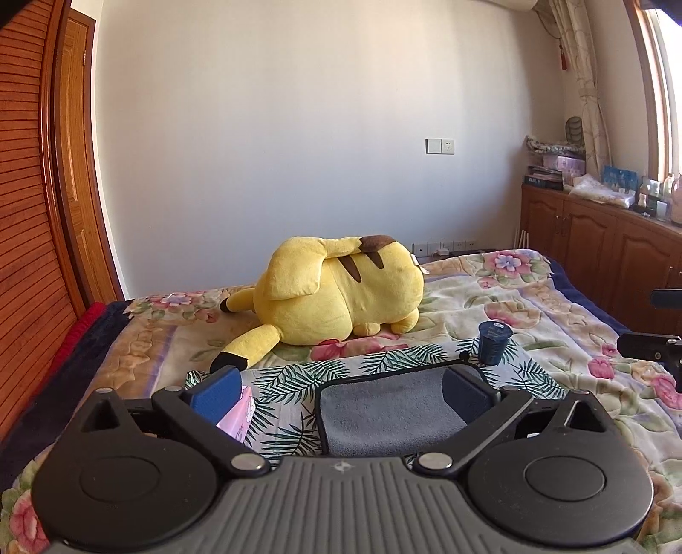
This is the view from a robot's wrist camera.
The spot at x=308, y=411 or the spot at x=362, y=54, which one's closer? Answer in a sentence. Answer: Comparing the spot at x=362, y=54 and the spot at x=308, y=411, the smaller distance from the camera belongs to the spot at x=308, y=411.
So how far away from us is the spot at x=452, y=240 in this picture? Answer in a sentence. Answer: The image puts the spot at x=452, y=240 at a depth of 1.76m.
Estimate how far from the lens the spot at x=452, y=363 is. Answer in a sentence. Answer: The range from the camera to the spot at x=452, y=363 is 0.56m.
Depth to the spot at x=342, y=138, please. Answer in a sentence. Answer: Relative to the camera, the spot at x=342, y=138 sits at a depth of 1.46m.
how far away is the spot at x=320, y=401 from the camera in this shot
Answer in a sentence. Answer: Judging by eye, the spot at x=320, y=401 is 0.49m from the camera.
